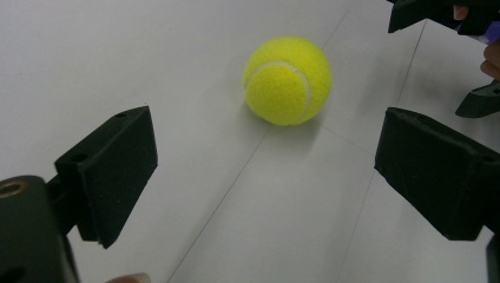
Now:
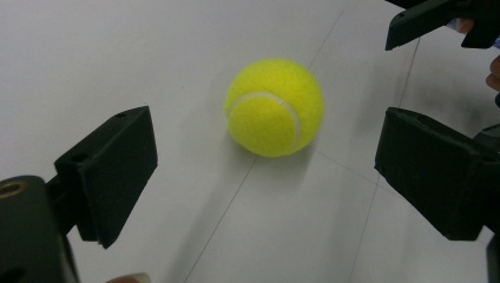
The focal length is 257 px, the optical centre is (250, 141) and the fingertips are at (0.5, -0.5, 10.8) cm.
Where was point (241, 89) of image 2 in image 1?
[259, 59]
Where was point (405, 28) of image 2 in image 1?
[406, 12]
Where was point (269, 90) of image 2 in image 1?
[285, 59]
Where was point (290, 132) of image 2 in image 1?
[302, 97]
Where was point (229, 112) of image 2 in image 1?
[247, 82]
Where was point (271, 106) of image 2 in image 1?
[286, 73]
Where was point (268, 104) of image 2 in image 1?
[283, 71]
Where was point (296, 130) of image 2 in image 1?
[307, 96]
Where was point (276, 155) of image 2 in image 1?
[288, 122]
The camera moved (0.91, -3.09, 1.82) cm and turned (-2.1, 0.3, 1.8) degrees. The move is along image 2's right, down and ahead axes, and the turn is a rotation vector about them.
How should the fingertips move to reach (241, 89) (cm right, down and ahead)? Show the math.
In image 1: (259, 59)
Lens distortion: small
Without the rotation = (259, 59) rotated by (2.1, -0.3, -1.8) degrees = (255, 48)
Parallax in y = 48 - 89 = -41 px
Pixels from centre = 48 - 141 = -93 px
Depth = (focal length * move down - pixels from centre * move ahead) / parallax = (257 * (-3.09) - (-93) * 1.82) / (-41) = (-794.13 - (-169.26)) / (-41) = -624.87 / (-41) = 15.2 cm
Right of the camera = (x - centre x) * depth / focal length = (241 - 250) * 15.2 / 257 = -0.5 cm
Down from the camera = (y - centre y) * depth / focal length = (89 - 141) * 15.2 / 257 = -3.1 cm
Offset = (right, down, depth) - fingertips = (-0.5, -3.1, 15.2) - (0.5, -0.5, 10.8) = (-1.0, -2.6, 4.4) cm
Between the fingers? no
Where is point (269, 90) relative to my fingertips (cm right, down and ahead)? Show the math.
In image 1: (285, 59)
Lens distortion: small
Without the rotation = (285, 59) rotated by (2.1, -0.3, -1.8) degrees = (281, 47)
Parallax in y = 47 - 90 = -43 px
Pixels from centre = 47 - 141 = -94 px
Depth = (focal length * move down - pixels from centre * move ahead) / parallax = (257 * (-3.09) - (-94) * 1.82) / (-43) = (-794.13 - (-171.08)) / (-43) = -623.05 / (-43) = 14.5 cm
Right of the camera = (x - centre x) * depth / focal length = (269 - 250) * 14.5 / 257 = 1.1 cm
Down from the camera = (y - centre y) * depth / focal length = (90 - 141) * 14.5 / 257 = -2.9 cm
Offset = (right, down, depth) - fingertips = (1.1, -2.9, 14.5) - (0.5, -0.5, 10.8) = (0.6, -2.4, 3.7) cm
Between the fingers? no
